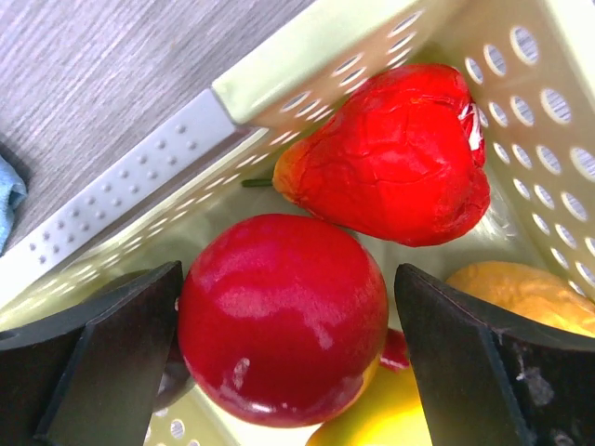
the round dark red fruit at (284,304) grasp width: 6.8 centimeters
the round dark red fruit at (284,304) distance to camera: 10.5 centimeters
